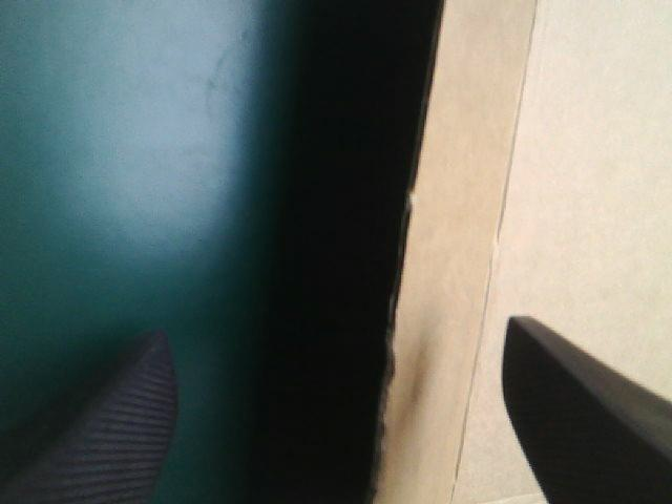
<question>Depth-wise, which is further back, the surface at [226, 410] or the surface at [56, 343]?</question>
<answer>The surface at [226, 410].</answer>
<question>For this photo, is the surface at [526, 208] or the surface at [192, 354] closer to the camera?</question>
<answer>The surface at [192, 354].</answer>
<question>What's the distance from my viewpoint to the surface at [90, 203] in cm?</question>
<answer>Approximately 12.1 cm.</answer>
<question>In this image, which is closer: the surface at [329, 111] or the surface at [16, 293]?</question>
<answer>The surface at [16, 293].</answer>
